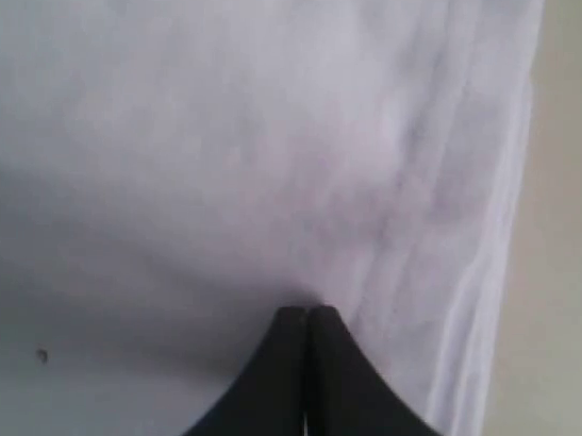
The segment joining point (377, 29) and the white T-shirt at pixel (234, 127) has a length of 0.039 m.
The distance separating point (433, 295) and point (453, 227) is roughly 0.016 m.
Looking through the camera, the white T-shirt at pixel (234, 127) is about 0.115 m away.
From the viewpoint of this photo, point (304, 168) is 0.116 m away.
